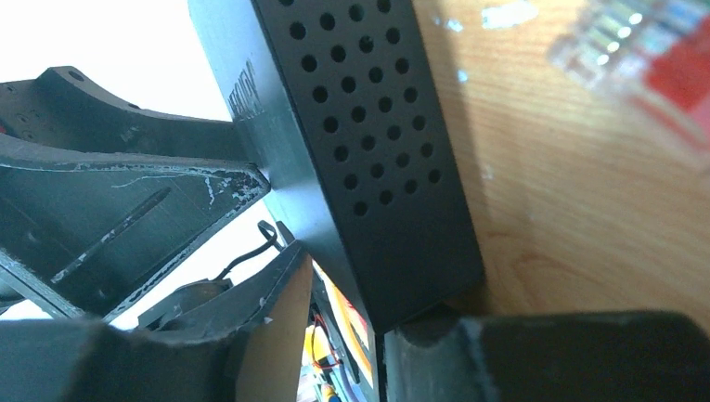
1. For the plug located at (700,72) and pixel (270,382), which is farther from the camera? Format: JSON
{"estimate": "pixel (270,382)"}
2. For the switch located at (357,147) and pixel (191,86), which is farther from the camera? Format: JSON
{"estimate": "pixel (191,86)"}
